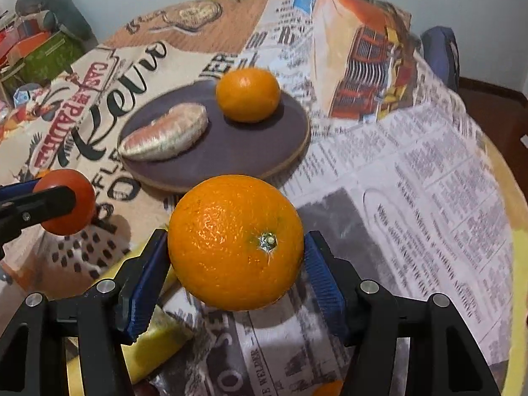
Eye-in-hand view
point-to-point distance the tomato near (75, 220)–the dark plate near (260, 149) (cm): 17
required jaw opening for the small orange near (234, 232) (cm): 6
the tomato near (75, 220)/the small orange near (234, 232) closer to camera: small orange
